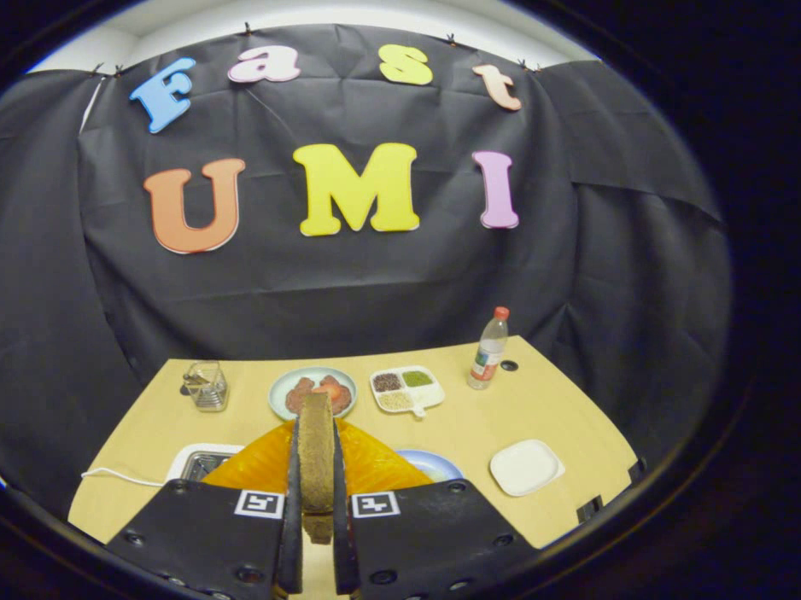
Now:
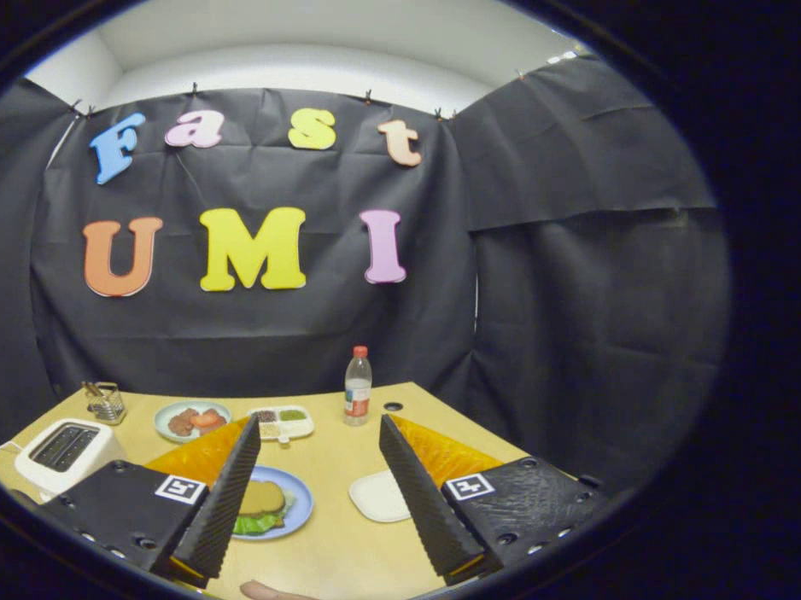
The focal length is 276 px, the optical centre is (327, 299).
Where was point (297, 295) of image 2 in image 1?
[410, 239]
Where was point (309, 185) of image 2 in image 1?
[414, 120]
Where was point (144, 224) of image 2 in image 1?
[222, 168]
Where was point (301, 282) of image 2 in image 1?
[414, 223]
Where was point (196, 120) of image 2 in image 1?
[262, 56]
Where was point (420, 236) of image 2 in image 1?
[528, 182]
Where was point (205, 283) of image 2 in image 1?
[306, 227]
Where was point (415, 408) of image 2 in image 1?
[528, 367]
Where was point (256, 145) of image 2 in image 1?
[345, 78]
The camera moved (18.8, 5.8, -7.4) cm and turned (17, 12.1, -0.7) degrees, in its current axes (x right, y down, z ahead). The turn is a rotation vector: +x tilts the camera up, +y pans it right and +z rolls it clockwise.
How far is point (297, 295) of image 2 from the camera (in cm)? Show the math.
Match in image 1: (410, 239)
Lens distortion: too large to triangulate
Estimated depth ≈ 93.6 cm
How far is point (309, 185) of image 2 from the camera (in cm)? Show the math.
Match in image 1: (414, 120)
Lens distortion: too large to triangulate
Estimated depth ≈ 92.8 cm
